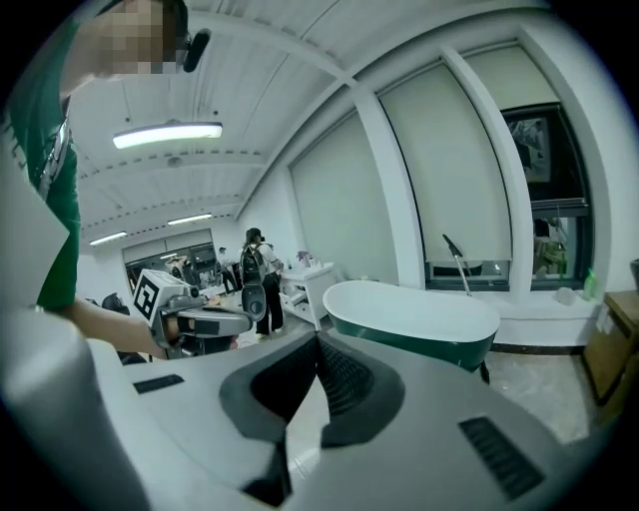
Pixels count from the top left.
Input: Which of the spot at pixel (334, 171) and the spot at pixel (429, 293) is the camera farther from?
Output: the spot at pixel (334, 171)
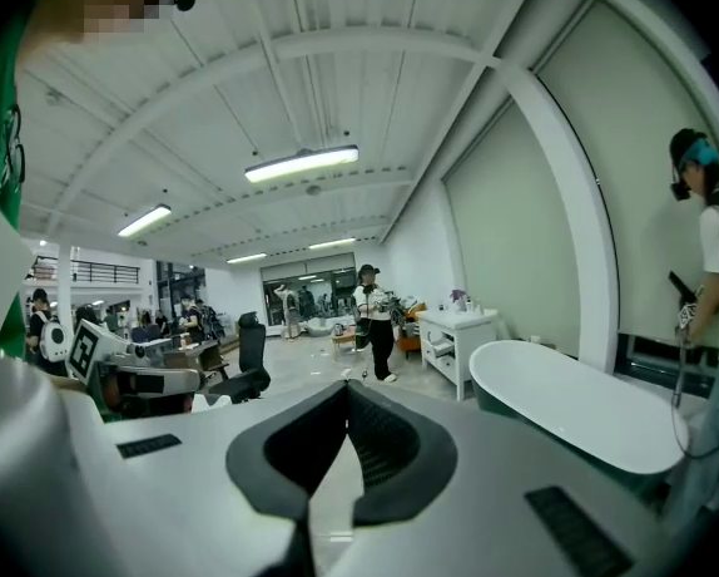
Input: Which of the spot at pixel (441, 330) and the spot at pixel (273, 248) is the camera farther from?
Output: the spot at pixel (273, 248)
